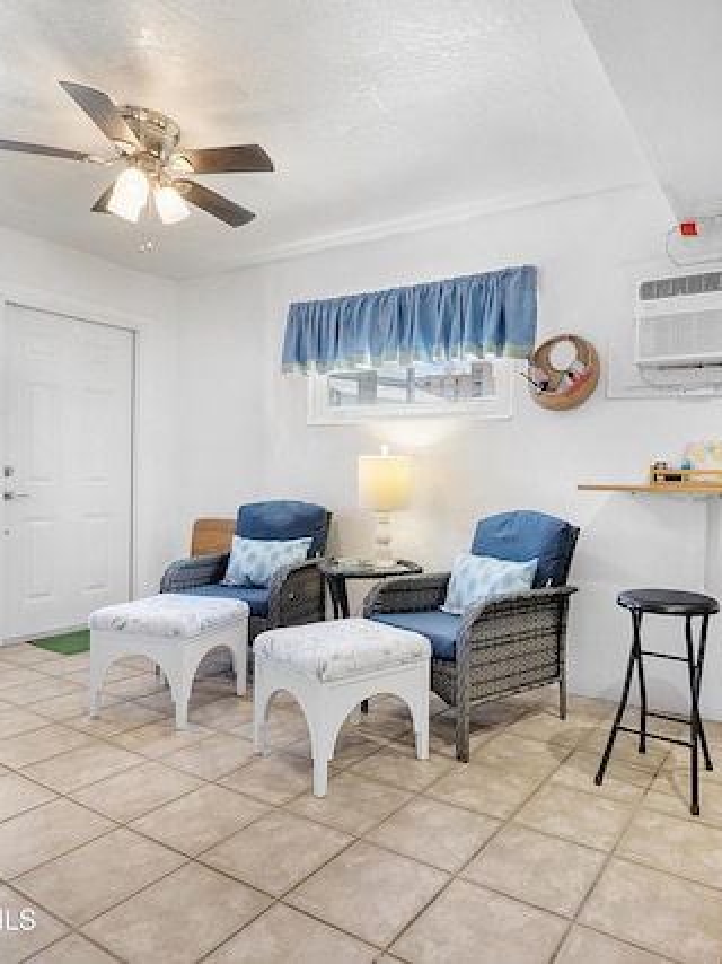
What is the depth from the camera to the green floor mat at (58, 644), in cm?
400.4
